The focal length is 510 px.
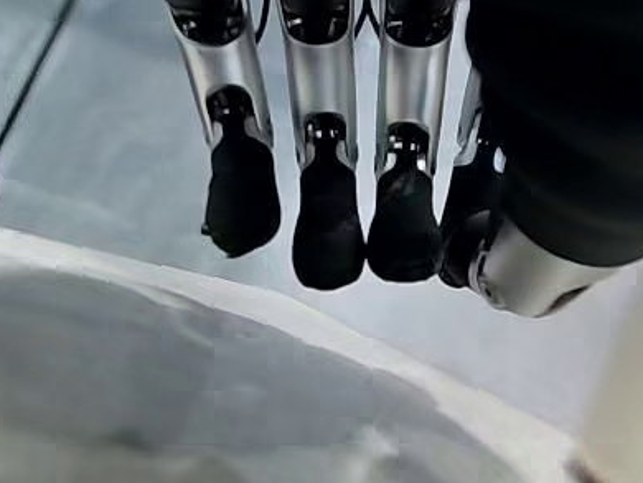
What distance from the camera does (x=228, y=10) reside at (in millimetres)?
119

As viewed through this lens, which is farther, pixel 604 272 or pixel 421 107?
pixel 421 107

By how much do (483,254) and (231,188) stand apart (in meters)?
0.06

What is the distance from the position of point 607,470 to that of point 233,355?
141 mm

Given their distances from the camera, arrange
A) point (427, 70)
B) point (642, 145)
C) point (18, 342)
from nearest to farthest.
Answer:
point (642, 145), point (427, 70), point (18, 342)

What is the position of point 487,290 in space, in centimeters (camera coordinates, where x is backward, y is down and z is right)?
(-10.7, 1.1, 3.6)

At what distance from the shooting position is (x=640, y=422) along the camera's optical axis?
150 millimetres

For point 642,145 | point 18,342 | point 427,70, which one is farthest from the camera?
point 18,342

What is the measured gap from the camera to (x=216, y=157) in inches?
5.30

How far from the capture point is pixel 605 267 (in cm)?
8.1

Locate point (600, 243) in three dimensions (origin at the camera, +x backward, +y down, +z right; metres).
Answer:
(-0.074, 0.000, 0.042)

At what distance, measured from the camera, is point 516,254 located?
0.09 metres

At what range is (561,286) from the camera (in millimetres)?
89

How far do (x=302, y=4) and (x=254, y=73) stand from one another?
0.094 ft

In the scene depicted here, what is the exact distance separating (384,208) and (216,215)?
0.136 ft

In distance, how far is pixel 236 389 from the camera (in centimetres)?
21.1

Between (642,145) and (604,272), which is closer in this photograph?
(642,145)

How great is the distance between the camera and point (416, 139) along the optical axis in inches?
5.33

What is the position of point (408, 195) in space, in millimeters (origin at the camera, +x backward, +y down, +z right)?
(-128, -12, 22)

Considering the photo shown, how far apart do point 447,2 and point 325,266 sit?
2.62 inches

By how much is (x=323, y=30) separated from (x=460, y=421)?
0.429 feet

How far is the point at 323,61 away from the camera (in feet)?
0.43

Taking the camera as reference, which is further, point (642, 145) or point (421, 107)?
point (421, 107)
